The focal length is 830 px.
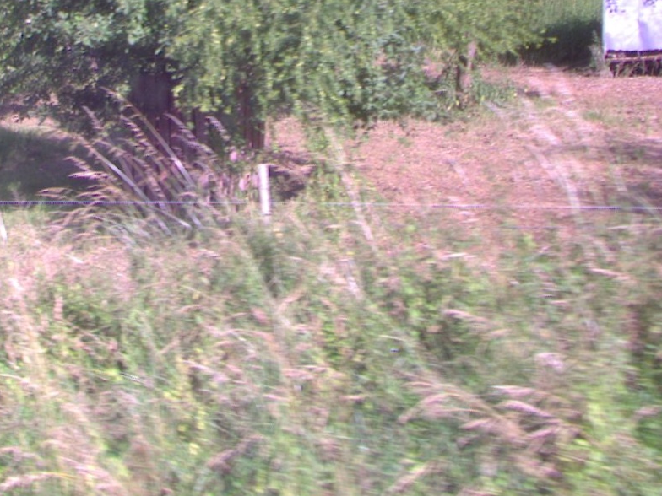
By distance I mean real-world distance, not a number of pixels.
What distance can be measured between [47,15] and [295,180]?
4.99m

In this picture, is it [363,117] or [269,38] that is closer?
[269,38]

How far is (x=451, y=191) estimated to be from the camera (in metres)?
11.5

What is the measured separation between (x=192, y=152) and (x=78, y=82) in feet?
5.29

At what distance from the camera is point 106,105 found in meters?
10.1

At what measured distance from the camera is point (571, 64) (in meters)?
23.1

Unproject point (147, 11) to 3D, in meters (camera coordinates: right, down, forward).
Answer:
(-1.85, -2.31, 8.12)

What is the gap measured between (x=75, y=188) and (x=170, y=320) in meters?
8.08

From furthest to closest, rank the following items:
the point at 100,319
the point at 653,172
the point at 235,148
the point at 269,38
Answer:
the point at 653,172 > the point at 235,148 > the point at 269,38 > the point at 100,319

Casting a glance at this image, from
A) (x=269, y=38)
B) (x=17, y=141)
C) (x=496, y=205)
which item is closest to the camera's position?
(x=269, y=38)

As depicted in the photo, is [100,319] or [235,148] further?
[235,148]

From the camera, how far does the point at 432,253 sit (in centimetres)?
870

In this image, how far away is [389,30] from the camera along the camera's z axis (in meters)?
9.02

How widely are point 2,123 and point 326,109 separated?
476 inches

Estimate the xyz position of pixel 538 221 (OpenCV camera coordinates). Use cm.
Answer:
(226, -30, 996)

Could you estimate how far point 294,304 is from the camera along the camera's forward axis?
4.31m

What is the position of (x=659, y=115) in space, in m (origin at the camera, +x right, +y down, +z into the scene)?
(5.82, -2.35, 16.39)

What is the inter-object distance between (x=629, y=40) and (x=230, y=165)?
14.8 meters

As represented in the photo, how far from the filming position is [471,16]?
972 cm

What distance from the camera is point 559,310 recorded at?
428 cm

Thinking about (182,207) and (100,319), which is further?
(182,207)

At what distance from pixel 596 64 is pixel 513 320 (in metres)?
18.9

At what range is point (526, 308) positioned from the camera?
13.7ft
